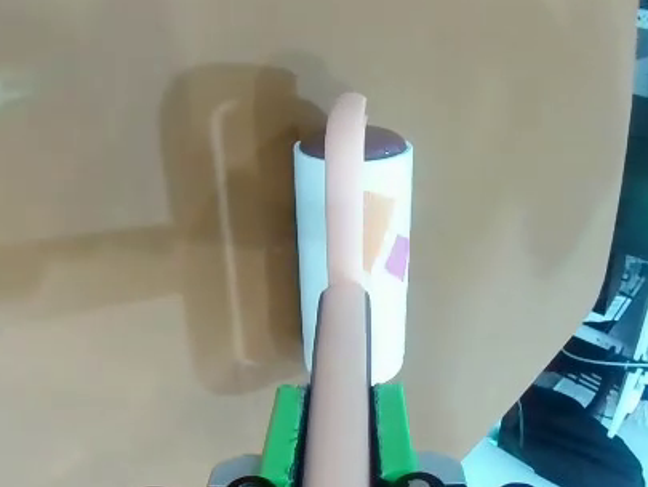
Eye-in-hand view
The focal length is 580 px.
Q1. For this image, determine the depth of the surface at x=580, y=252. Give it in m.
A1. Around 0.554 meters.

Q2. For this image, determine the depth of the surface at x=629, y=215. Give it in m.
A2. Around 1.431 meters.

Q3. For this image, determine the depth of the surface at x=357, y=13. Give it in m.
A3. Around 0.232 meters.

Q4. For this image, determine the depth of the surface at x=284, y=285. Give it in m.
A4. Around 0.246 meters.

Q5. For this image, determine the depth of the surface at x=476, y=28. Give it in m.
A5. Around 0.300 meters.

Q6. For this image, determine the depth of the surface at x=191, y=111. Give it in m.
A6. Around 0.189 meters.

